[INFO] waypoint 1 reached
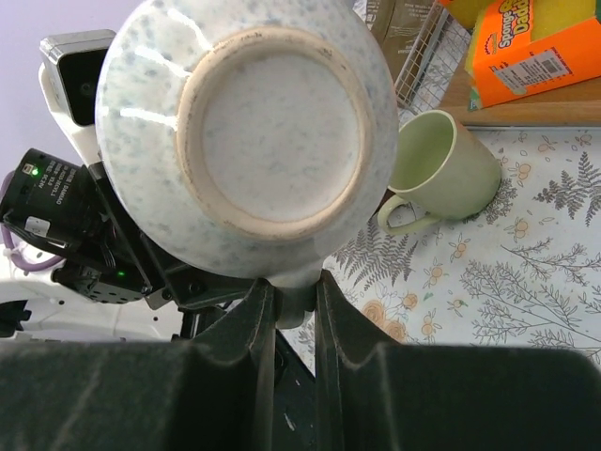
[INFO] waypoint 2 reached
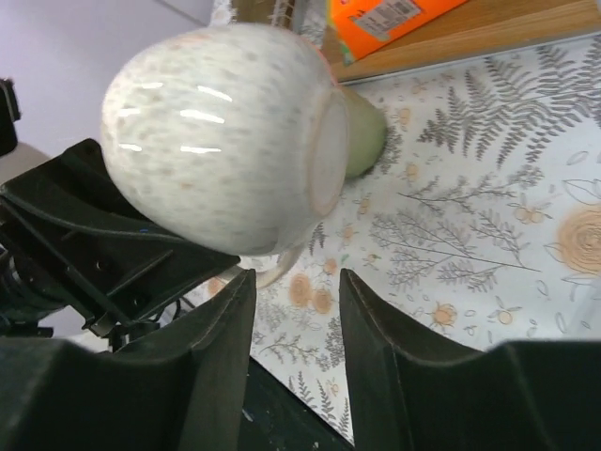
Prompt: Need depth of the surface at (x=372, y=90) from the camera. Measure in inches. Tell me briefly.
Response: It's roughly 16 inches from the lens.

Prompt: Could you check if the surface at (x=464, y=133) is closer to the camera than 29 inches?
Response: yep

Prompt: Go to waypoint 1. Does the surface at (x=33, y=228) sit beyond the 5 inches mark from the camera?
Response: yep

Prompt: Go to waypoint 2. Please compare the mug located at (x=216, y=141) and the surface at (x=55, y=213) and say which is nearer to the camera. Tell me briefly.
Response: Closer: the mug located at (x=216, y=141)

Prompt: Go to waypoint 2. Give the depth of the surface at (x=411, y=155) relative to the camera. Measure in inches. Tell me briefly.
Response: 14 inches or so.

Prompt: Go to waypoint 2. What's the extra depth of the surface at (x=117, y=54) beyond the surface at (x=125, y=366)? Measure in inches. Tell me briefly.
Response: 27 inches more distance.

